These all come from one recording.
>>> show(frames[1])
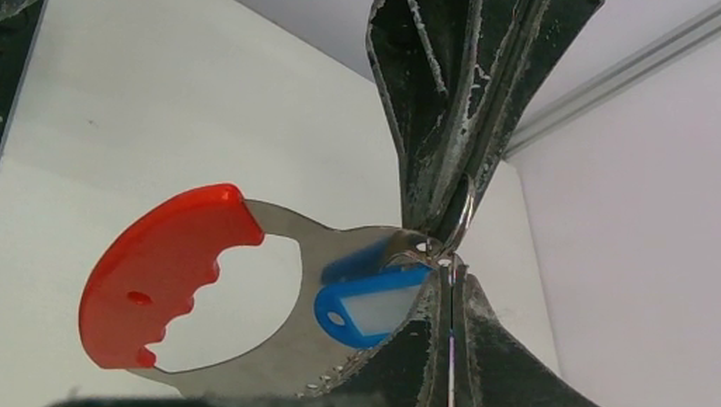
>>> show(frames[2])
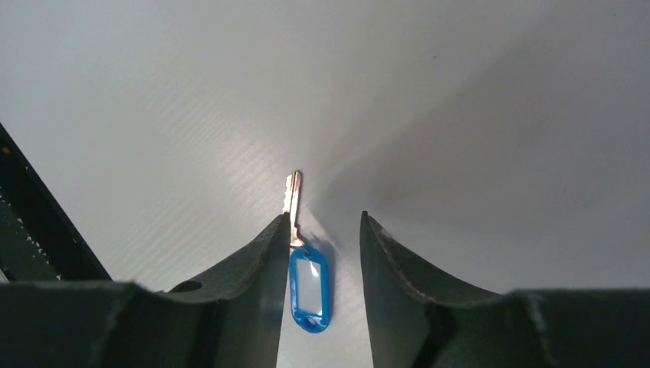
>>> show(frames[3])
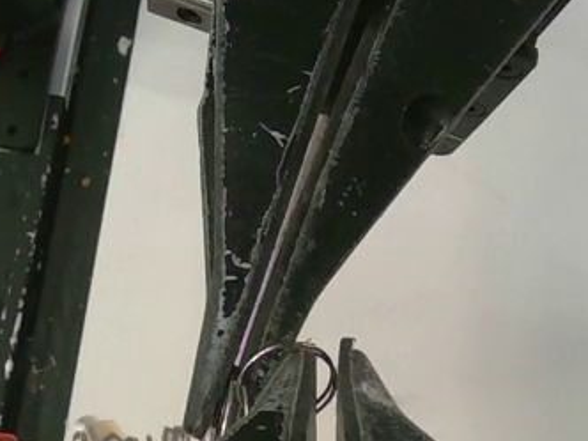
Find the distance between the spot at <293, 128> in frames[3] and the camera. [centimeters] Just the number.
12.4
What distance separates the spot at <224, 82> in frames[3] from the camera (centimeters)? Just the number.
12.1
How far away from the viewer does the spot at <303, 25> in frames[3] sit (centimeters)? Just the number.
11.4
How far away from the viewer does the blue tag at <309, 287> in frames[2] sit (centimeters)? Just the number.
17.4
